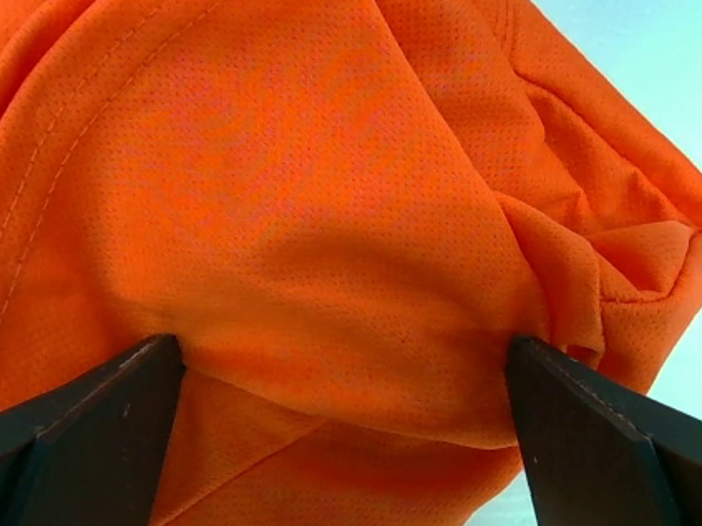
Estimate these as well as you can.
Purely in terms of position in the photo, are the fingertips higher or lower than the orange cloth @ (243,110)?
Lower.

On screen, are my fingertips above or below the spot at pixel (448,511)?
Above.

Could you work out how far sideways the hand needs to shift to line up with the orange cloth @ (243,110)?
Left: 0.02 metres.

